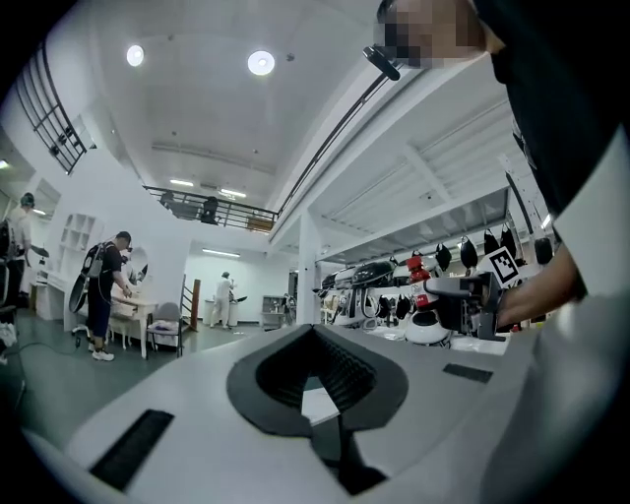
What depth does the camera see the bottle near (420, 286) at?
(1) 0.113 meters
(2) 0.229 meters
(2) 0.229 meters
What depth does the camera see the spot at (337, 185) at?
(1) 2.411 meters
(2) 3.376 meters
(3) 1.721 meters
(3) 1.721 meters
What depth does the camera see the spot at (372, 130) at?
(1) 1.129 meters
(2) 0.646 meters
(1) 1.129 meters
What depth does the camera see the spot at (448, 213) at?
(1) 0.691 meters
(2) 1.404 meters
(1) 0.691 meters
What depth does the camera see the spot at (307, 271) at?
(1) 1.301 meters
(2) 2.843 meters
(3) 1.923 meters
(3) 1.923 meters
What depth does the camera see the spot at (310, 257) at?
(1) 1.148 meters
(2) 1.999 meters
(2) 1.999 meters
